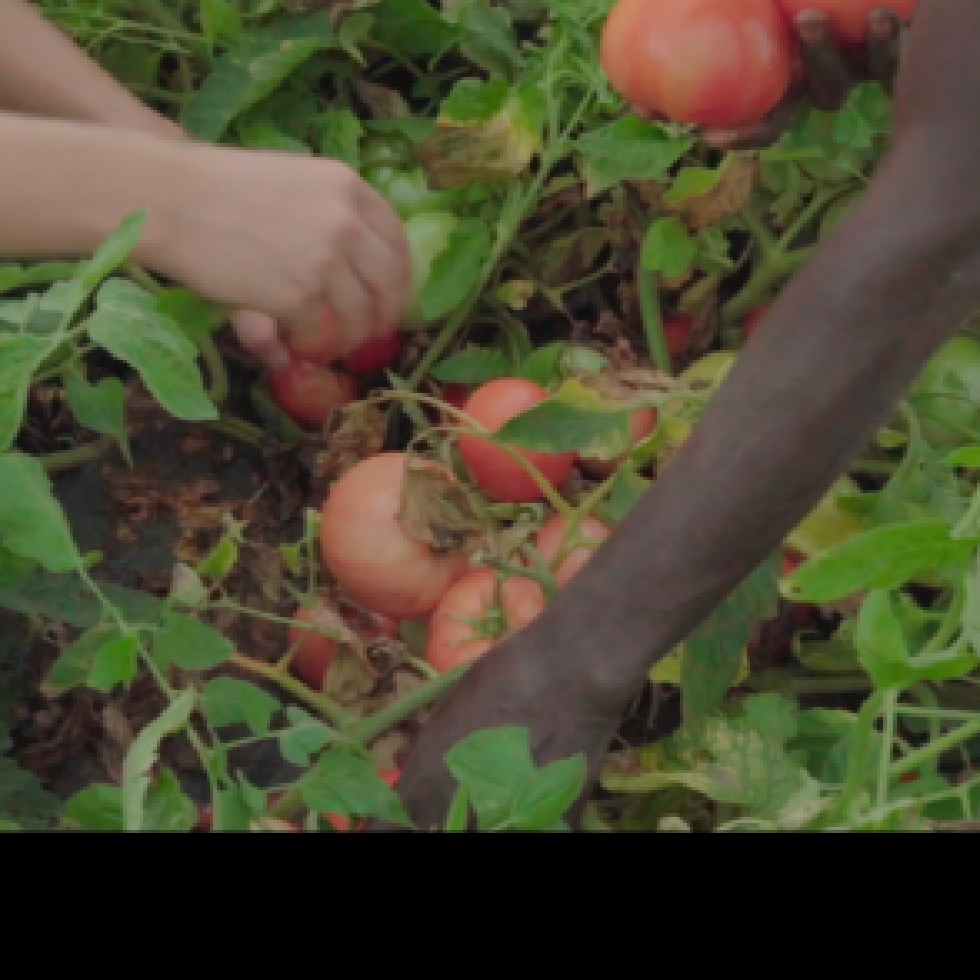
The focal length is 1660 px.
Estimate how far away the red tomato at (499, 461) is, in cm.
101.5
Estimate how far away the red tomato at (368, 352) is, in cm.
110.4
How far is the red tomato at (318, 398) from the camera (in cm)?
110.6
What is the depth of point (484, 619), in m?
0.947
